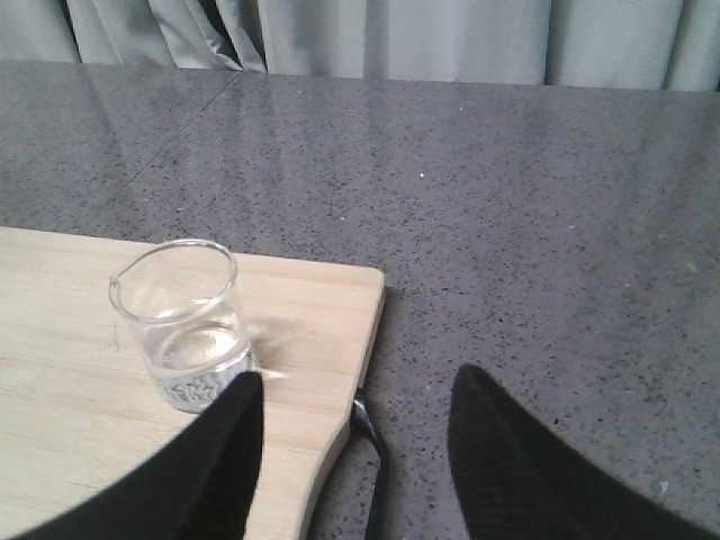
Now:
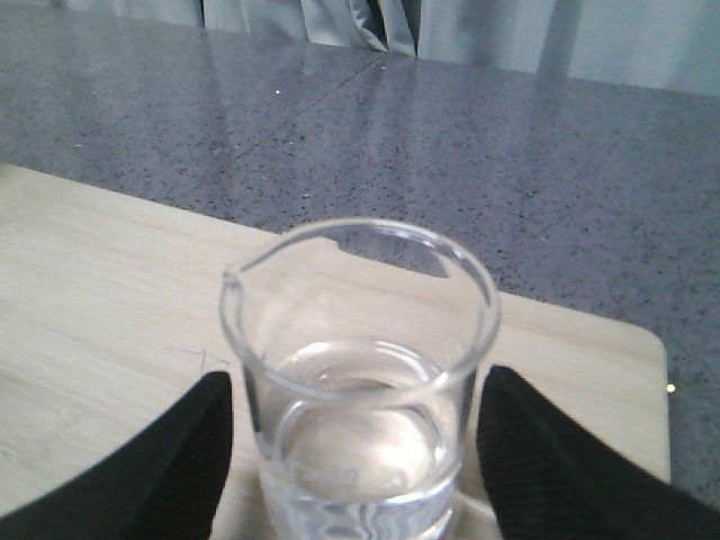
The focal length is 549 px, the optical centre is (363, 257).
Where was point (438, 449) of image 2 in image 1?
[235, 341]
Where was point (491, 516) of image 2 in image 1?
[272, 375]
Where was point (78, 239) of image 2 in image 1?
[18, 268]
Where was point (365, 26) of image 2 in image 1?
[219, 52]
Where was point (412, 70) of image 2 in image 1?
[262, 86]
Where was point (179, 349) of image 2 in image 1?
[99, 325]
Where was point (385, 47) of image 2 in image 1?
[240, 67]
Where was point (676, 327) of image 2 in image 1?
[411, 264]
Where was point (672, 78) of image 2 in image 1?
[458, 72]
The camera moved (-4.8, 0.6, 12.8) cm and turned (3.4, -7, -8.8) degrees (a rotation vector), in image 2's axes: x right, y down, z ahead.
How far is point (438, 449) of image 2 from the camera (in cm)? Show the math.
Same point in image 1: (235, 341)
Lens distortion: small
Corrected for the turn = (235, 341) rotated by (-3.4, 7, 8.8) degrees = (289, 357)
Disparity in x = 289 - 438 = -149 px
Pixels from centre = 289 - 363 = -74 px
Depth = (focal length * move right - pixels from centre * move ahead) / disparity = (549 * (-4.8) - (-74) * 12.8) / (-149) = (-2635.2 - (-947.2)) / (-149) = -1688 / (-149) = 11.3 cm
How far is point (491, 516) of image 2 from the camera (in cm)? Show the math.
Same point in image 1: (272, 375)
Lens distortion: small
Corrected for the turn = (272, 375) rotated by (-3.4, 7, 8.8) degrees = (319, 397)
Disparity in x = 319 - 491 = -172 px
Pixels from centre = 319 - 363 = -44 px
Depth = (focal length * move right - pixels from centre * move ahead) / disparity = (549 * (-4.8) - (-44) * 12.8) / (-172) = (-2635.2 - (-563.2)) / (-172) = -2072 / (-172) = 12.0 cm
